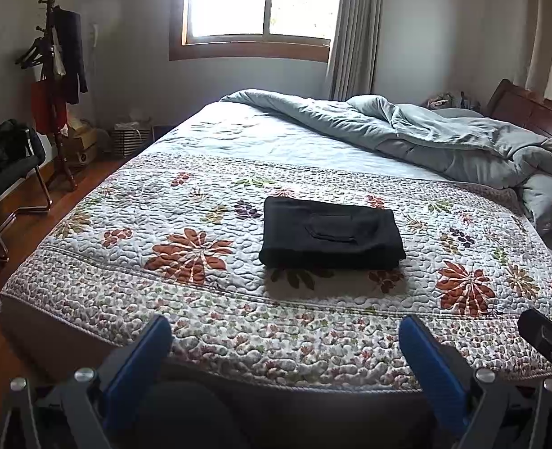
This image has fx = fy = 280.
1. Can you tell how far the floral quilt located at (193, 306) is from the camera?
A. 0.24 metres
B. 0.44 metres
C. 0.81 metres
B
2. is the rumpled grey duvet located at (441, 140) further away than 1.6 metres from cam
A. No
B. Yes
A
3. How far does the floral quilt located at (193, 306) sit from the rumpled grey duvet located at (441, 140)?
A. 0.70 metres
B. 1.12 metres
B
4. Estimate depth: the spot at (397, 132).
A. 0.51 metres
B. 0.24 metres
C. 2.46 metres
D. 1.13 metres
D
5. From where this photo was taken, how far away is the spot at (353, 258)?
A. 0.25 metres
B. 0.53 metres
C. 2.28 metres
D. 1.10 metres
B
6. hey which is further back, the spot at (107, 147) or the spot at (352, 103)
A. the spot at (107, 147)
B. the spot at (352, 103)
A
